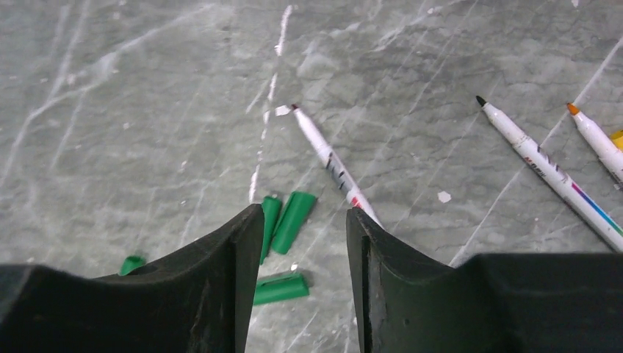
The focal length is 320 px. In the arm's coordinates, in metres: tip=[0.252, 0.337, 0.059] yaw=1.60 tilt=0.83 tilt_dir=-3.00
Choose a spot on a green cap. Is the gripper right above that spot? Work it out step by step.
Green cap: pixel (301, 200)
Spot straight below the gripper: (318, 200)
Error right in the picture ≈ -0.009 m
Error up in the picture ≈ 0.001 m
Picture right, in the arm's axes = (cos(yaw), sin(yaw)) = (cos(1.60), sin(1.60)) = (-0.029, 1.000)
Picture up, in the arm's axes = (-sin(yaw), cos(yaw)) = (-1.000, -0.029)
Move = error right · picture right + error up · picture up = -0.009 · (-0.029, 1.000) + 0.001 · (-1.000, -0.029) = (-0.001, -0.009) m
Goal = tip + move = (0.252, 0.337) + (-0.001, -0.009) = (0.251, 0.328) m
Distance to move = √((-0.001)² + (-0.009)²) = 0.009 m
Lined up (within 0.02 m)? 0.009 < 0.02, so yes
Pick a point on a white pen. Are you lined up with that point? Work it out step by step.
White pen: pixel (557, 178)
Spot straight below the gripper: (318, 200)
Error right in the picture ≈ 0.135 m
Error up in the picture ≈ 0.015 m
Picture right, in the arm's axes = (cos(yaw), sin(yaw)) = (cos(1.60), sin(1.60)) = (-0.029, 1.000)
Picture up, in the arm's axes = (-sin(yaw), cos(yaw)) = (-1.000, -0.029)
Move = error right · picture right + error up · picture up = 0.135 · (-0.029, 1.000) + 0.015 · (-1.000, -0.029) = (-0.019, 0.135) m
Goal = tip + move = (0.252, 0.337) + (-0.019, 0.135) = (0.233, 0.472) m
Distance to move = √((-0.019)² + 0.135²) = 0.136 m
Lined up (within 0.02 m)? 0.136 ≥ 0.02, so no
